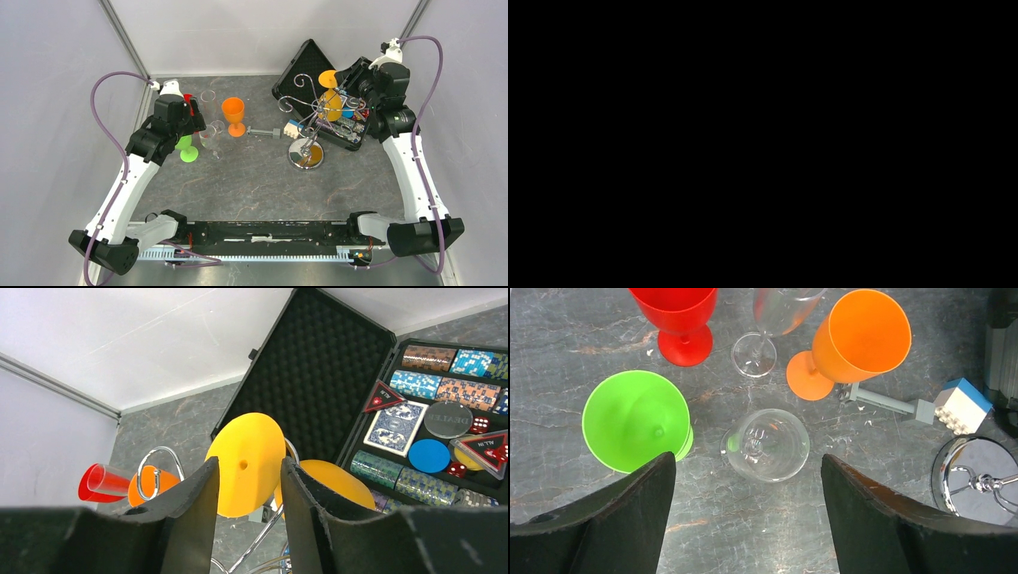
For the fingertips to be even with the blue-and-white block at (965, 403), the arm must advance 22.4 centimeters.
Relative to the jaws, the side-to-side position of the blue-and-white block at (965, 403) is 32.0 centimeters right.
